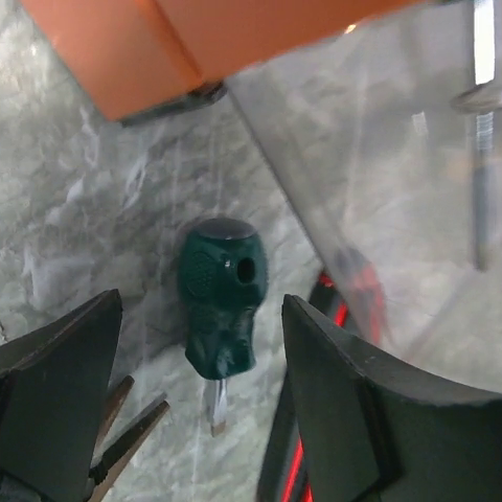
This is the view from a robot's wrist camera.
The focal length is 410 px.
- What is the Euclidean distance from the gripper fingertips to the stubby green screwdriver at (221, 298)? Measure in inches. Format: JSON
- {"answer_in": 0.4}
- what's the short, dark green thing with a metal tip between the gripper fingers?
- a stubby screwdriver
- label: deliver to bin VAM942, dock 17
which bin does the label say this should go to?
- it should go to bin VAM942.
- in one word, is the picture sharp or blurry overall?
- blurry
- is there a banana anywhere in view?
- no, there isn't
